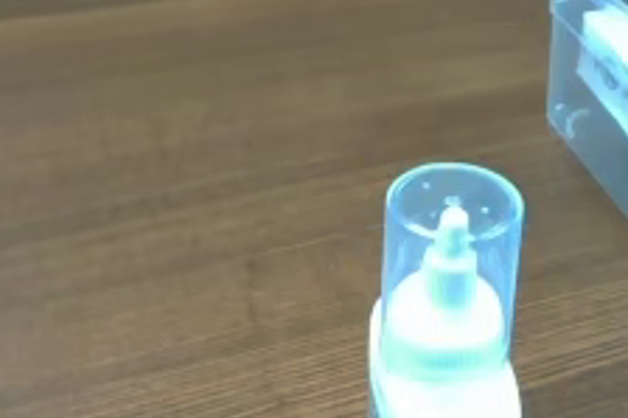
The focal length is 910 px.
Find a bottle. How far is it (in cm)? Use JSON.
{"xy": [452, 217], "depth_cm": 18.8}
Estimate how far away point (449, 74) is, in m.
0.531
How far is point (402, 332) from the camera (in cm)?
18.6
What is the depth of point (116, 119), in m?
0.477
